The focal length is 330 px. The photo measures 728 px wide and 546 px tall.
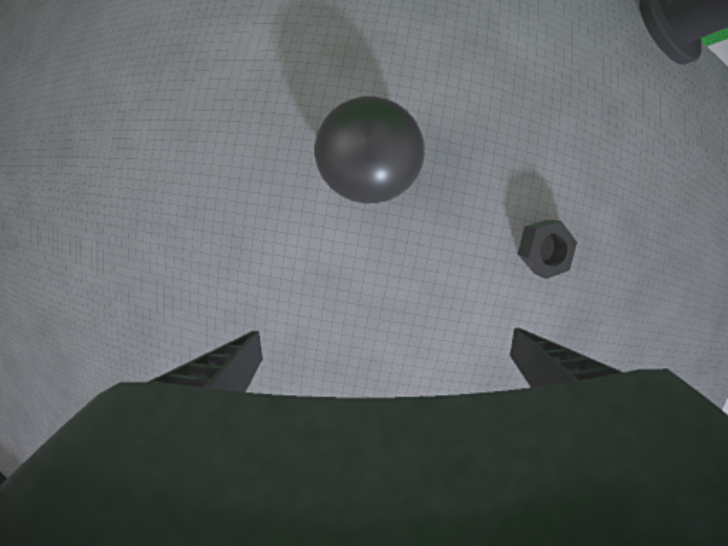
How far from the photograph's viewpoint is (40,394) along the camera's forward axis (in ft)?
0.948

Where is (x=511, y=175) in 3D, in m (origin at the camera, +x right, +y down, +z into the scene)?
(0.110, -0.073, 0.226)

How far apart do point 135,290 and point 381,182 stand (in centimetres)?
23.6

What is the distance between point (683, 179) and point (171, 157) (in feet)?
1.555

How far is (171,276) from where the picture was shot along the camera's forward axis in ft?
0.813

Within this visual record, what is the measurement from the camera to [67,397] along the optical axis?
285 millimetres

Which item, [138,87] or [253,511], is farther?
[138,87]

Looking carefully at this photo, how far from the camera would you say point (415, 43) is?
20.7 centimetres

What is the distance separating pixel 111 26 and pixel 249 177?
24.2 cm

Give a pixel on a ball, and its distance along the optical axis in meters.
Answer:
(368, 150), 0.163 meters

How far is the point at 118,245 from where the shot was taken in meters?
0.243

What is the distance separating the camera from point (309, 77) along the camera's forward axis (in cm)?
21.5

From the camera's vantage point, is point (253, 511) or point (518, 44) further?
point (518, 44)

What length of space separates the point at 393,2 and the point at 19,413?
0.746 metres

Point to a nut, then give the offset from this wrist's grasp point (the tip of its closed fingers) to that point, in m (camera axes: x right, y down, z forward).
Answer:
(559, 250), offset (0.141, -0.044, 0.107)

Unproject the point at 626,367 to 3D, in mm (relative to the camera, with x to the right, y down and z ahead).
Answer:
(265, 96, 257)

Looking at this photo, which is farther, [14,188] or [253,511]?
[14,188]

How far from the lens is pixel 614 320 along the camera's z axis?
0.247 m

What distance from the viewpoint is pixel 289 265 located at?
24.3cm
